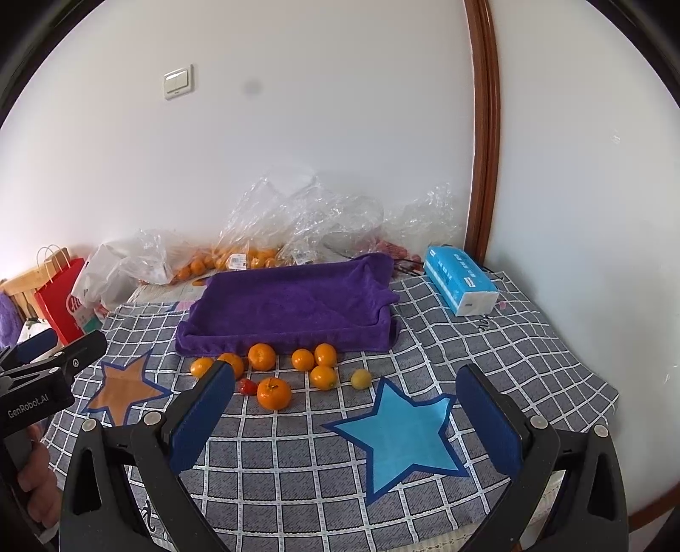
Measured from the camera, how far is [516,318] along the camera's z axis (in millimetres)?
418

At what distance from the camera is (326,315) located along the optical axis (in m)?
0.446

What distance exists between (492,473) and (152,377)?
489 millimetres

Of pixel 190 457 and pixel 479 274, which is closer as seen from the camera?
pixel 190 457

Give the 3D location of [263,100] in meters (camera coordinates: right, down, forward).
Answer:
(-0.194, -0.450, 0.482)

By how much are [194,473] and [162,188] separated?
68.1 cm

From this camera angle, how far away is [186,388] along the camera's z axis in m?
0.315

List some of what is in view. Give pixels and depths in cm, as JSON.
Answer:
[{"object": "small yellow-green fruit", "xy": [361, 378], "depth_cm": 32.1}, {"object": "purple towel-covered tray", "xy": [293, 306], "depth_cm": 47.1}]

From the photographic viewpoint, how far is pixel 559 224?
39.3 cm

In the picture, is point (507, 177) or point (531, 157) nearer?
point (531, 157)

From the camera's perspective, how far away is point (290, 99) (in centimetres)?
49.0

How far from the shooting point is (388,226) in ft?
2.047

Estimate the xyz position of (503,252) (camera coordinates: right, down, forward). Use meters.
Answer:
(0.423, -0.101, 0.605)

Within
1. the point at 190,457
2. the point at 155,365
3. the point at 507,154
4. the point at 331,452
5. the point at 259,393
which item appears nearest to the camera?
the point at 190,457

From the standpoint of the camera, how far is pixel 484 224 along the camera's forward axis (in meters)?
0.654

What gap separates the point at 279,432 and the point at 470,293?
351 mm

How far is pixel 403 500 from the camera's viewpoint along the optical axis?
200 millimetres

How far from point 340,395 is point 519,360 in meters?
0.277
